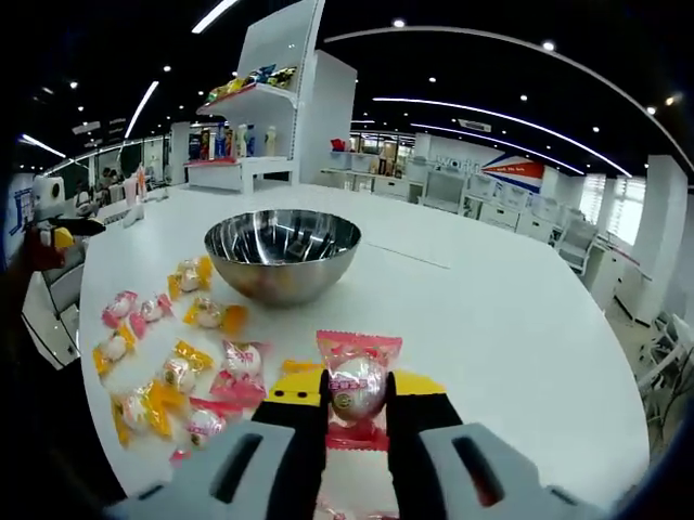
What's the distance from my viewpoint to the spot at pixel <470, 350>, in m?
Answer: Relative to the camera, the spot at pixel <470, 350> sits at a depth of 0.234 m.
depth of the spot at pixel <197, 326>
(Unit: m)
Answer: The distance between the lens and the spot at pixel <197, 326> is 0.216 m.
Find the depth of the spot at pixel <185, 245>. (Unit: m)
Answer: The spot at pixel <185, 245> lies at roughly 0.403 m from the camera.
